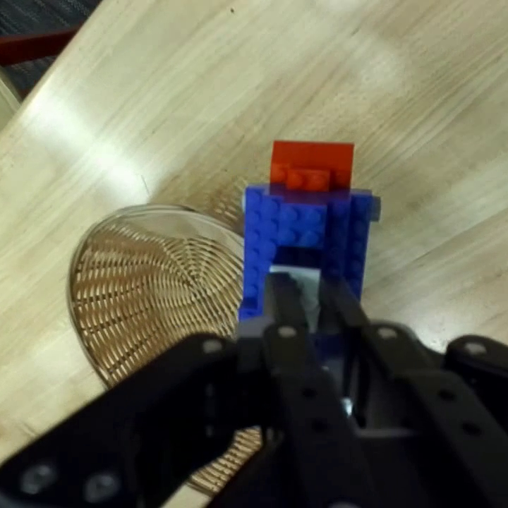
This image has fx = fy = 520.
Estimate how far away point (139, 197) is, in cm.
34.9
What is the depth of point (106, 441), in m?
0.089
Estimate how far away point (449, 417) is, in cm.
9.0
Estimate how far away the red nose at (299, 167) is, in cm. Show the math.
Physical size ≈ 3.0 cm
Edges: (270, 166), (352, 169)
Size in pixels = √((352 - 270)² + (169 - 166)²) = 82 px
Depth = focal length × physical size / size in pixels = 520 × 3.0 / 82 = 19.0 cm
